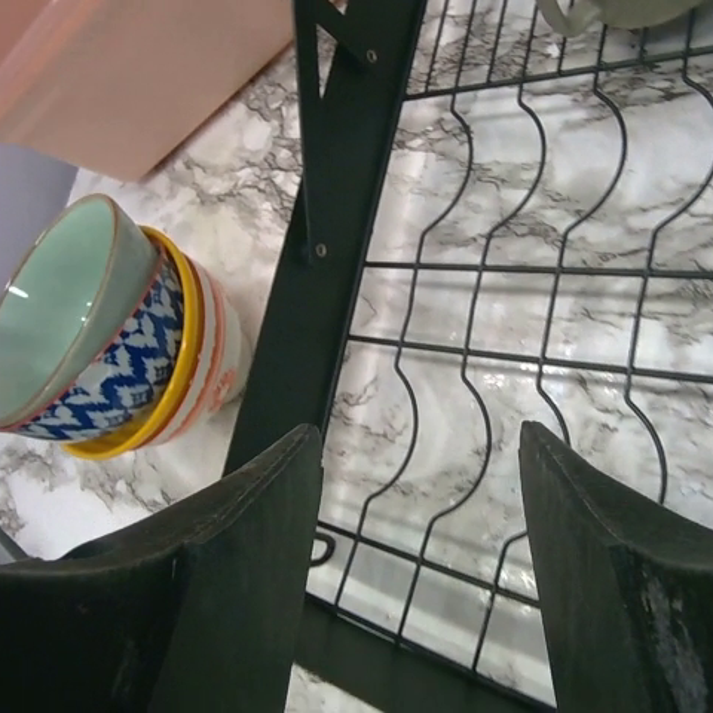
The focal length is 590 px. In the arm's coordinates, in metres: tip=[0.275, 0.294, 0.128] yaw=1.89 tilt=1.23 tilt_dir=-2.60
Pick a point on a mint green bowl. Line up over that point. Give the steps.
Mint green bowl: at (83, 278)
Where the gripper would land: (570, 473)
Offset right in the image ≈ -0.224 m
Offset up in the image ≈ 0.108 m
Image right, in the arm's axes = (cos(yaw), sin(yaw)) = (cos(1.89), sin(1.89)) = (-0.314, 0.949)
Image up, in the arm's axes = (-sin(yaw), cos(yaw)) = (-0.949, -0.314)
Move = offset right · image right + offset up · image up = -0.224 · (-0.314, 0.949) + 0.108 · (-0.949, -0.314) = (-0.032, -0.246) m
New position = tip + move = (0.275, 0.294) + (-0.032, -0.246) = (0.243, 0.048) m
Length of the move = √((-0.032)² + (-0.246)²) = 0.248 m
Lined up before moving (within 0.02 m)? 0.248 ≥ 0.02, so no
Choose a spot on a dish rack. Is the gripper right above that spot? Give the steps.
Dish rack: at (684, 300)
Where the gripper would land: (570, 473)
Offset right in the image ≈ 0.054 m
Offset up in the image ≈ 0.063 m
Image right, in the arm's axes = (cos(yaw), sin(yaw)) = (cos(1.89), sin(1.89)) = (-0.314, 0.949)
Image up, in the arm's axes = (-sin(yaw), cos(yaw)) = (-0.949, -0.314)
Move = offset right · image right + offset up · image up = 0.054 · (-0.314, 0.949) + 0.063 · (-0.949, -0.314) = (-0.077, 0.031) m
New position = tip + move = (0.275, 0.294) + (-0.077, 0.031) = (0.198, 0.325) m
Length of the move = √((-0.077)² + 0.031²) = 0.083 m
Lined up (within 0.02 m)? 0.083 ≥ 0.02, so no
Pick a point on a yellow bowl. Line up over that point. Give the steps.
Yellow bowl: at (132, 434)
Where the gripper would land: (570, 473)
Offset right in the image ≈ -0.194 m
Offset up in the image ≈ 0.025 m
Image right, in the arm's axes = (cos(yaw), sin(yaw)) = (cos(1.89), sin(1.89)) = (-0.314, 0.949)
Image up, in the arm's axes = (-sin(yaw), cos(yaw)) = (-0.949, -0.314)
Move = offset right · image right + offset up · image up = -0.194 · (-0.314, 0.949) + 0.025 · (-0.949, -0.314) = (0.037, -0.192) m
New position = tip + move = (0.275, 0.294) + (0.037, -0.192) = (0.312, 0.102) m
Length of the move = √(0.037² + (-0.192)²) = 0.196 m
Lined up before moving (within 0.02 m)? 0.196 ≥ 0.02, so no
